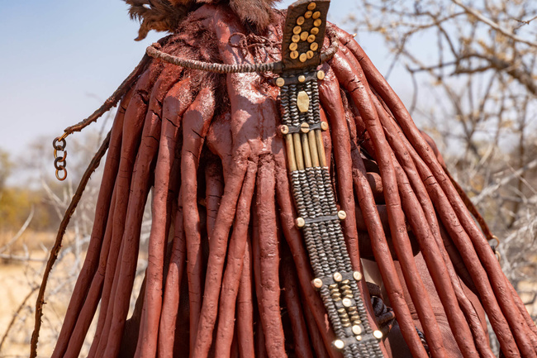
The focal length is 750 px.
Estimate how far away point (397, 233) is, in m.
0.687
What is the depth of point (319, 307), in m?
0.660
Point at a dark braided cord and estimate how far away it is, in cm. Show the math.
Location: (235, 67)
Opposite edges: (147, 54), (334, 54)
Apparent span = 334 − 147 = 187 px
Actual span ≈ 17.0 cm
Distance from the camera = focal length × actual span / apparent span = 750 × 17.0 / 187 = 68.2 cm
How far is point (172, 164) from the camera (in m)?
0.704
